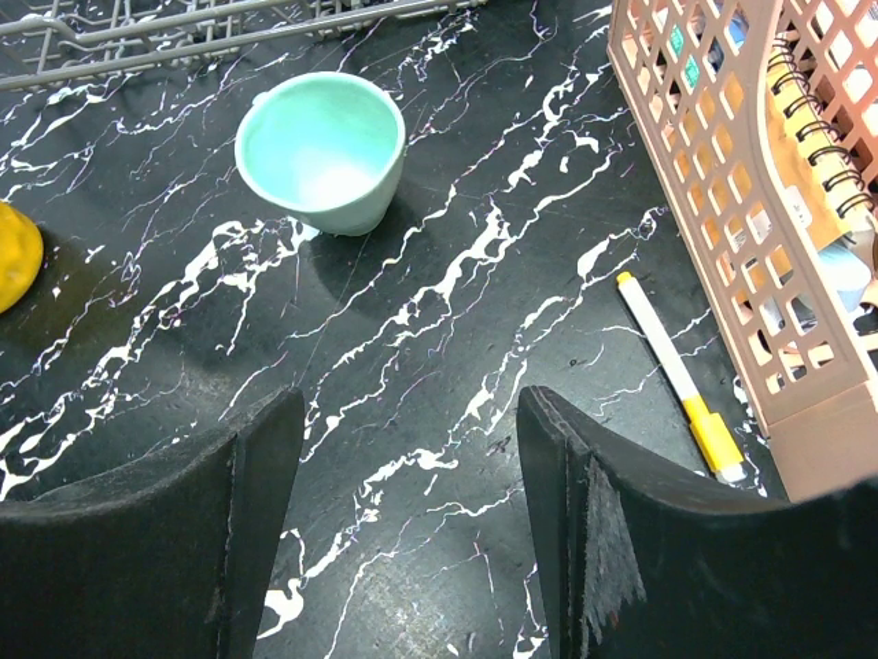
**Can you tell how far the teal cup at (321, 137) is from the camera? A rough figure will do. Write numbers in words.**
Three hundred twenty millimetres.

**Estimate the left/right move needed to align the gripper with the dish rack at (104, 33). A rough figure will do. Write numbers in words.**
One hundred eighty-three millimetres left.

**Is my end effector aligned on the teal cup at (321, 137) inside 50 millimetres? (Y/N)**
N.

**lateral delta fingertips to the bright yellow cup at (19, 234)
A rough figure will do. Write numbers in words.**
Two hundred sixty-two millimetres left.

